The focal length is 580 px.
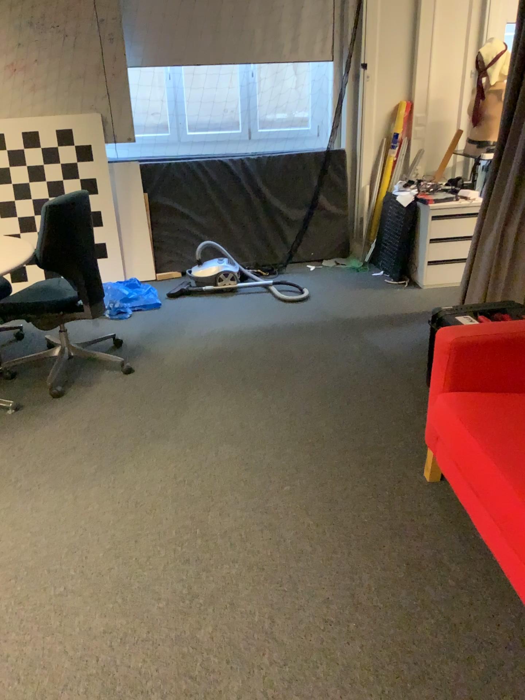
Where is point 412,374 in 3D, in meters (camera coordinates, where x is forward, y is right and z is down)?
(3.09, 0.80, 0.17)

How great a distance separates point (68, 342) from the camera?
3.53 meters

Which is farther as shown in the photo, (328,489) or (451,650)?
(328,489)

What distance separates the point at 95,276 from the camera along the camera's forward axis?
9.93ft

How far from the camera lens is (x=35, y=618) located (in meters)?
1.75

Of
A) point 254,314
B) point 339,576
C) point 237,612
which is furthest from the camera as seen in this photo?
point 254,314

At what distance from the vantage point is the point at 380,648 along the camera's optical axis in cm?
162

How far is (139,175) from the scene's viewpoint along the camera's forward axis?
15.1ft

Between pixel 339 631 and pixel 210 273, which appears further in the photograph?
pixel 210 273

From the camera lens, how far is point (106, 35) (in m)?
4.15

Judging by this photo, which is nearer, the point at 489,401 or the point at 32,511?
the point at 489,401

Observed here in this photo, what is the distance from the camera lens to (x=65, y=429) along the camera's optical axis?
8.82 ft

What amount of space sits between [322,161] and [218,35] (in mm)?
1248

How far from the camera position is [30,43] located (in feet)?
13.5

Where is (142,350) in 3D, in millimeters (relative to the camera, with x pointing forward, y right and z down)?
(3465, -709, 46)

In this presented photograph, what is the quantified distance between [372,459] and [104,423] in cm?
124

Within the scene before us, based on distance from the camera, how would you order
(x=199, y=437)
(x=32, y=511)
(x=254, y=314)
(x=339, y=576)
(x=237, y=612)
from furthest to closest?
(x=254, y=314)
(x=199, y=437)
(x=32, y=511)
(x=339, y=576)
(x=237, y=612)

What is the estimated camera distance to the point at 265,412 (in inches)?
109

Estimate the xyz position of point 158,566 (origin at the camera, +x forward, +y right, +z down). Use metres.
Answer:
(1.92, -0.34, 0.74)

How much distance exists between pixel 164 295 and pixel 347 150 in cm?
193

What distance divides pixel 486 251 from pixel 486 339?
150cm

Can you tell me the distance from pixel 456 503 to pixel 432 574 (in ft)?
1.16

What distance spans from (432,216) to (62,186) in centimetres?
272
